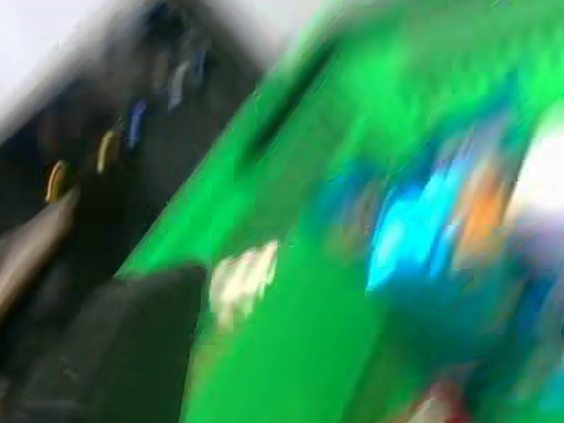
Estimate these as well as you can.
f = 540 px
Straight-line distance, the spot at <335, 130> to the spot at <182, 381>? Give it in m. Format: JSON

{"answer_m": 0.291}

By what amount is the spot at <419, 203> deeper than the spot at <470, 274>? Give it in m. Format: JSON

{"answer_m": 0.042}

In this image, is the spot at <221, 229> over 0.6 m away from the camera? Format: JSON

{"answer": false}

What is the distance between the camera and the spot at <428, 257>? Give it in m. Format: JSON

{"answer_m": 0.266}

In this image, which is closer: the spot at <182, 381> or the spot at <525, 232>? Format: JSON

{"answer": "spot at <182, 381>"}

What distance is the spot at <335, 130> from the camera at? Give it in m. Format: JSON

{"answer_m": 0.365}

